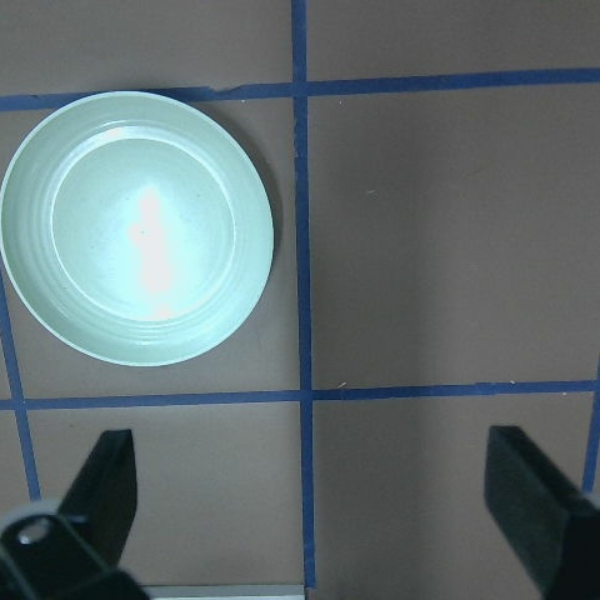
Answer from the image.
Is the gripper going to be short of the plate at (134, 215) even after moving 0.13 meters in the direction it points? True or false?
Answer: True
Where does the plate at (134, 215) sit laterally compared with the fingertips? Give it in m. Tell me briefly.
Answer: For the plate at (134, 215): 0.116 meters left.
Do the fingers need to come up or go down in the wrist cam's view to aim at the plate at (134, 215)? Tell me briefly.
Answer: In the picture, up.
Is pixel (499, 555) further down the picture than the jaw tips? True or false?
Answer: True.
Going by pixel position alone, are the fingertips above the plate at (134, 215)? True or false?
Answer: False.
